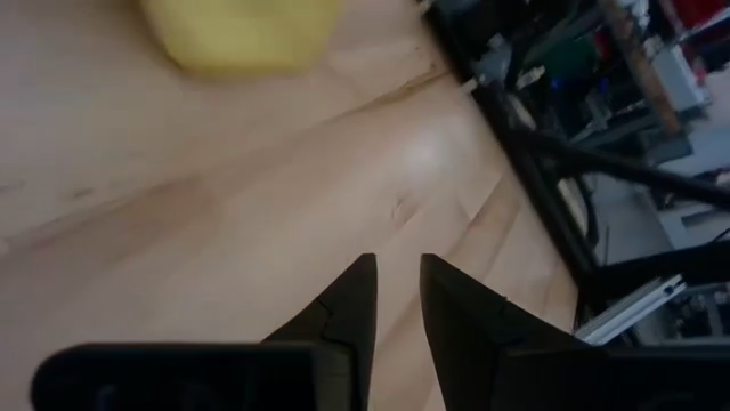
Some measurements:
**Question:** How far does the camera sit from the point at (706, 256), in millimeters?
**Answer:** ~404 mm

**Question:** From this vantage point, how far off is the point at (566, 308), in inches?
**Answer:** ~17.5 in

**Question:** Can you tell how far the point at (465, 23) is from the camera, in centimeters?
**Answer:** ~43.8 cm

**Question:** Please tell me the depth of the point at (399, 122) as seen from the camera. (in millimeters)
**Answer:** ~320 mm

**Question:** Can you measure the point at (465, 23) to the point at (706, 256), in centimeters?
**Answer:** ~37.7 cm

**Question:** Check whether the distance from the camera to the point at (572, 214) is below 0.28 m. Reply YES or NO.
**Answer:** NO

